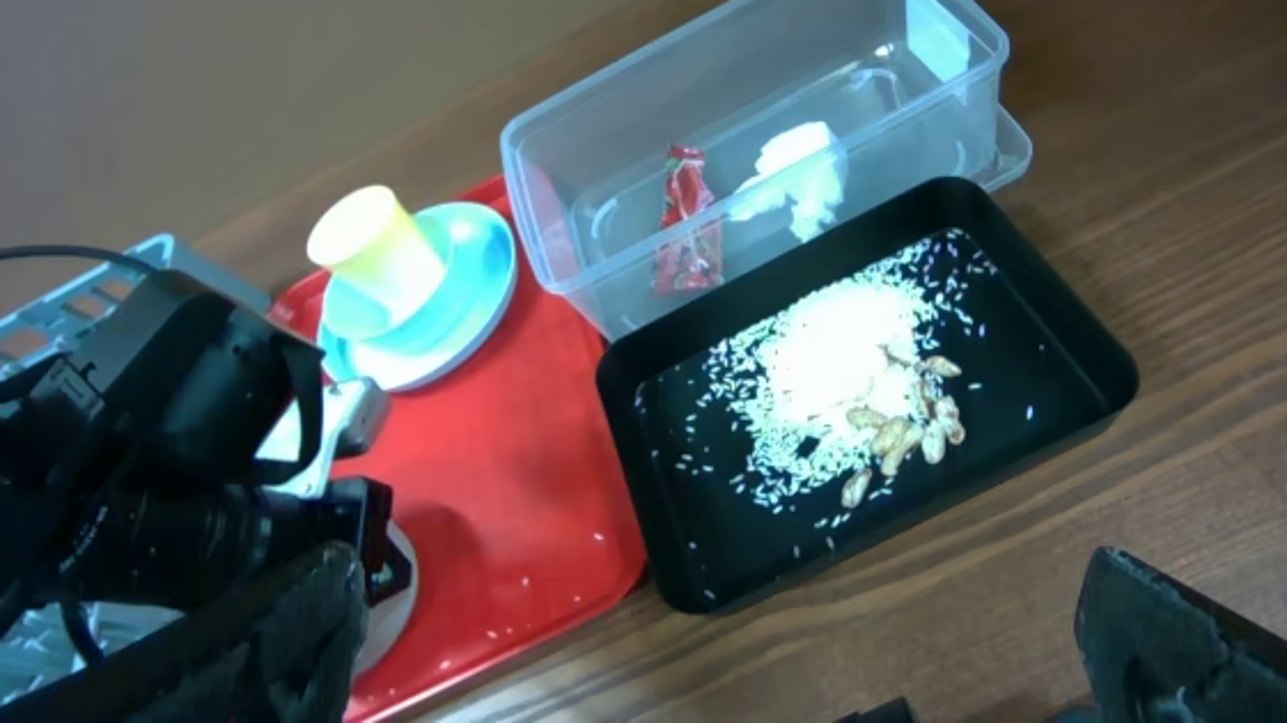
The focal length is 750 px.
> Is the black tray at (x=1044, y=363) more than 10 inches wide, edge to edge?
no
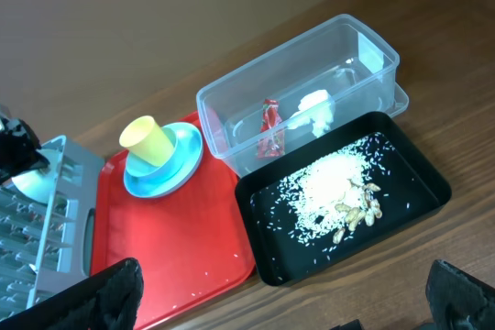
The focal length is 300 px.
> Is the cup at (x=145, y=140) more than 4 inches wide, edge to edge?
no
